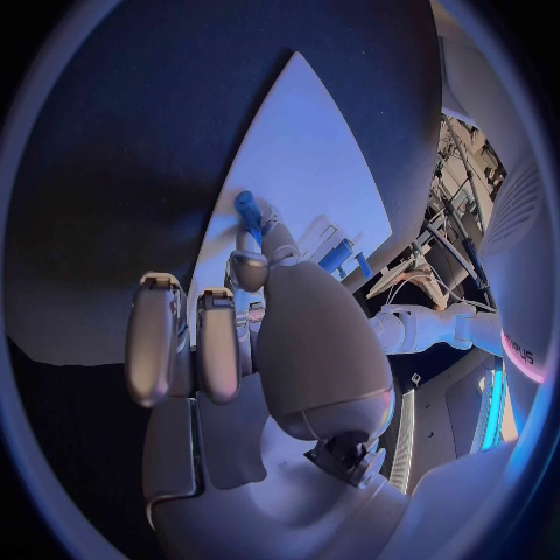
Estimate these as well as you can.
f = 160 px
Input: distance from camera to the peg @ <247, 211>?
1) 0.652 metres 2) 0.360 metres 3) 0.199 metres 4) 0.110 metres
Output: 4
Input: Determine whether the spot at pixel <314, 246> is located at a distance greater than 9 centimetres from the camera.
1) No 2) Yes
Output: 2
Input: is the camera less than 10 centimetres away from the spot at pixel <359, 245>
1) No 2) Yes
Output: 1
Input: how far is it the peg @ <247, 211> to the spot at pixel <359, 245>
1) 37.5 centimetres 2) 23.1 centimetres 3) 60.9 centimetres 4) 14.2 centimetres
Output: 2
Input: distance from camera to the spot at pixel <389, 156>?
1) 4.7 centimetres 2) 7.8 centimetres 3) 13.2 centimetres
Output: 3
